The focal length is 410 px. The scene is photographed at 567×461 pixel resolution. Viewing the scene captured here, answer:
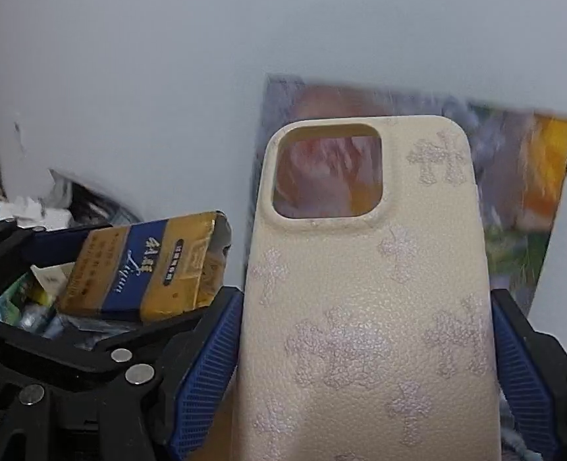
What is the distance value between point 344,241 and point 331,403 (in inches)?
1.69

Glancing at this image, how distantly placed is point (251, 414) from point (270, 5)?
405 millimetres

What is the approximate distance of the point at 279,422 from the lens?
93 mm

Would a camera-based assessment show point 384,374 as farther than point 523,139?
No

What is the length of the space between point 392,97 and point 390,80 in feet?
0.08

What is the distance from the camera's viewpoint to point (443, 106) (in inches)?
11.77

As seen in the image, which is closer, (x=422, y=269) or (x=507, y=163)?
(x=422, y=269)

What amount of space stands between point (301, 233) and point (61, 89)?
78.1 centimetres

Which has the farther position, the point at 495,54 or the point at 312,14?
the point at 312,14

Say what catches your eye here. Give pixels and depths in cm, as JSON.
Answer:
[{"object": "cream textured silicone phone case", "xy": [368, 340], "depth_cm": 9.4}]

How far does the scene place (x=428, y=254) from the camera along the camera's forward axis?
10.0 cm

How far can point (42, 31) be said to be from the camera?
69.8 centimetres

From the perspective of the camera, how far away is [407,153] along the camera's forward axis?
0.377ft

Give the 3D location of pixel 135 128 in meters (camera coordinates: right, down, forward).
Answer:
(-0.226, -0.145, 0.566)

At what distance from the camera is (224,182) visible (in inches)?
19.10

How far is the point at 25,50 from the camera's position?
76.9 centimetres

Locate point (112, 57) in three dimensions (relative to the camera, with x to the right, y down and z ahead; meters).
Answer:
(-0.284, -0.262, 0.567)

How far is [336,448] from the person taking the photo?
0.09 metres
